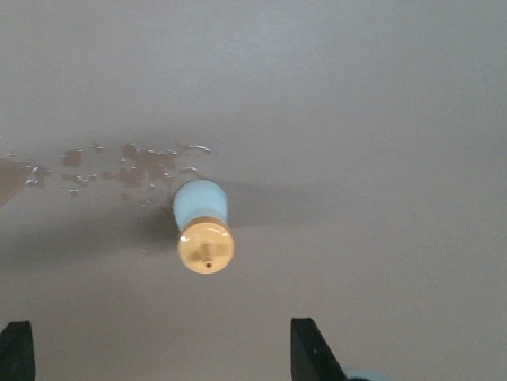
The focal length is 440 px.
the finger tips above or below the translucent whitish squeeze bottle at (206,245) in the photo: below
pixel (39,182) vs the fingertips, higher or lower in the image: higher
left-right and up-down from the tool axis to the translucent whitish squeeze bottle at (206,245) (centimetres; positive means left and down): (-2.6, 4.5)
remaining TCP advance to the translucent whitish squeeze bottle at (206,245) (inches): 9.7
